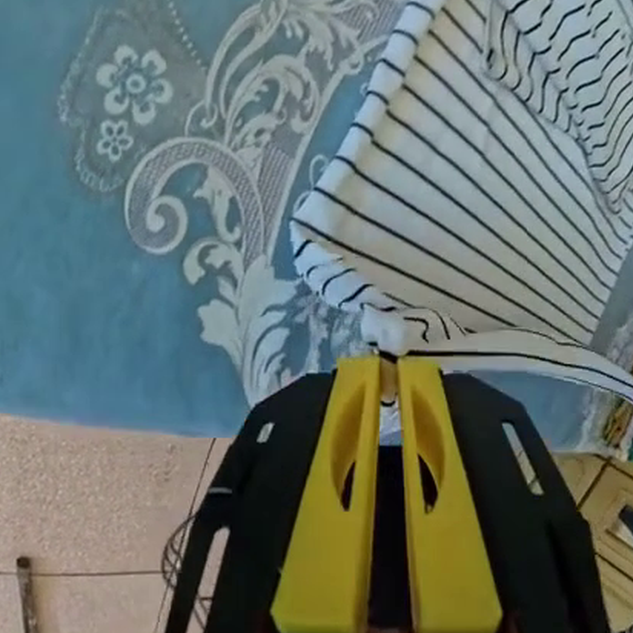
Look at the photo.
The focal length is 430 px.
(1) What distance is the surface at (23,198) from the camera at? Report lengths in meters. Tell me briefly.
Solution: Seen from the camera, the surface at (23,198) lies at a depth of 0.192 m.
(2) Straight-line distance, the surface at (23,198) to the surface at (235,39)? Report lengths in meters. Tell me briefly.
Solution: The 3D distance between the surface at (23,198) and the surface at (235,39) comes to 0.140 m.
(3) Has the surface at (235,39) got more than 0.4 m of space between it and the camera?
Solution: no
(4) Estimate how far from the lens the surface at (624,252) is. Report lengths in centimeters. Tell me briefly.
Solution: The distance from the camera to the surface at (624,252) is 55.9 cm.
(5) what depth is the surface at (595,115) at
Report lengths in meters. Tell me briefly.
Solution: Looking through the camera, the surface at (595,115) is about 0.397 m away.
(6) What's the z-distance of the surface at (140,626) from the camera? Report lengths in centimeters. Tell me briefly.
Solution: In this image, the depth of the surface at (140,626) is roughly 101.1 cm.
